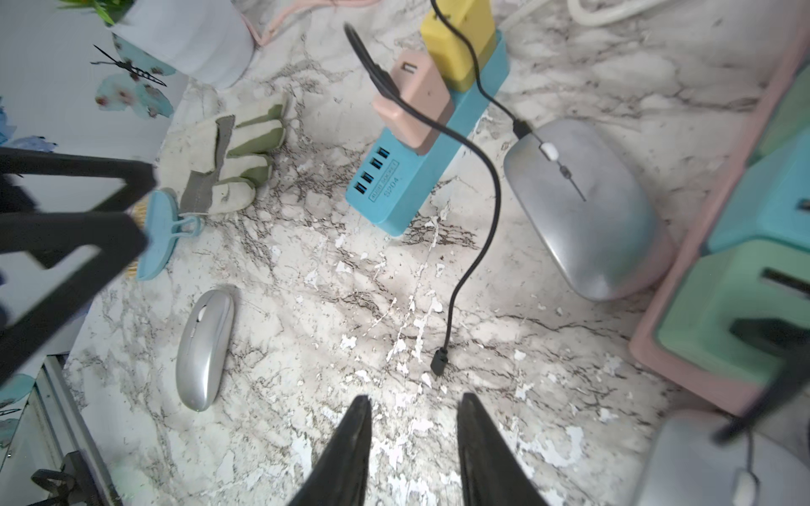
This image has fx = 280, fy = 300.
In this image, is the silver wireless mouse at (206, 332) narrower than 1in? no
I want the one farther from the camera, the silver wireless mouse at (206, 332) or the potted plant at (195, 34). potted plant
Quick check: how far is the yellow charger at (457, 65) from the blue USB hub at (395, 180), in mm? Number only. 79
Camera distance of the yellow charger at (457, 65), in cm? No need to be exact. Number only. 18
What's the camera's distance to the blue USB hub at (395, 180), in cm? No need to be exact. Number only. 21
